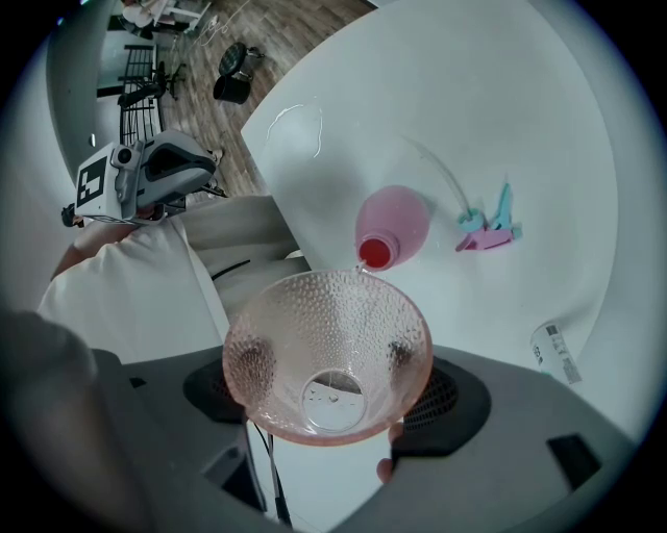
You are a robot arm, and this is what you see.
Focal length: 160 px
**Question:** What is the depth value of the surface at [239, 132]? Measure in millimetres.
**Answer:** 1118 millimetres.

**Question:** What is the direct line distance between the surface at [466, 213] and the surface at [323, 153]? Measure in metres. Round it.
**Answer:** They're about 0.22 metres apart.

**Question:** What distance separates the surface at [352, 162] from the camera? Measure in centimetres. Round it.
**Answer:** The surface at [352, 162] sits about 21 centimetres away.

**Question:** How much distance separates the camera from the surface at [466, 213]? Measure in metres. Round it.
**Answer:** 0.16 metres.

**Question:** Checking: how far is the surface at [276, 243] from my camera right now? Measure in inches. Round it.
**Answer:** About 14 inches.

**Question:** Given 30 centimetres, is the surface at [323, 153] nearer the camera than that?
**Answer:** Yes

